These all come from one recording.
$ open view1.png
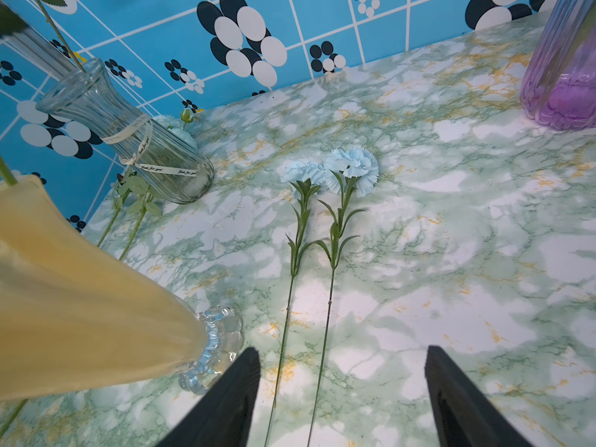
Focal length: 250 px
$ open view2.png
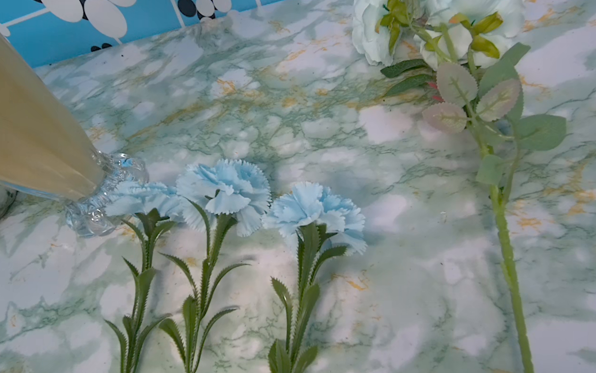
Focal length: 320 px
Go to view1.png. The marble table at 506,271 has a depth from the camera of twenty-two centimetres.
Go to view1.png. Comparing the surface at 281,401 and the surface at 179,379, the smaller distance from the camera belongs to the surface at 281,401.
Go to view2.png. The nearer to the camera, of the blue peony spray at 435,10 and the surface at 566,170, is the surface at 566,170.
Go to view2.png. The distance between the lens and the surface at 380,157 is twenty-seven centimetres.
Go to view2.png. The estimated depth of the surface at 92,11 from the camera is forty-six centimetres.
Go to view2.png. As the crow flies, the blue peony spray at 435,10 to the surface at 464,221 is sixteen centimetres.
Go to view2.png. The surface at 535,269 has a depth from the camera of twenty centimetres.
